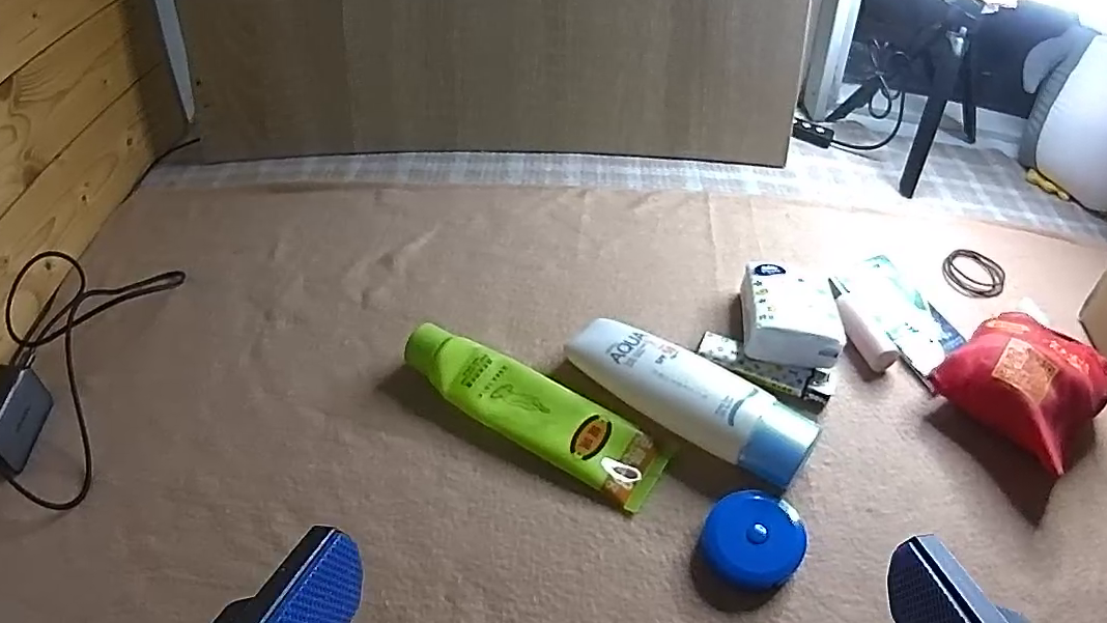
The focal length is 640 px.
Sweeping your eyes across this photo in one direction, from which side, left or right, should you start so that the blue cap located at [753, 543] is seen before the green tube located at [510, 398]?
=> right
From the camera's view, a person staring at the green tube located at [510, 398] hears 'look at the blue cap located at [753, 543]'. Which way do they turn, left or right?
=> right
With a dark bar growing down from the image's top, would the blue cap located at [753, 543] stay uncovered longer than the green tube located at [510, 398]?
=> yes
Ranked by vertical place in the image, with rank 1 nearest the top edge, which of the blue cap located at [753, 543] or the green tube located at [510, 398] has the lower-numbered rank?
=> the green tube
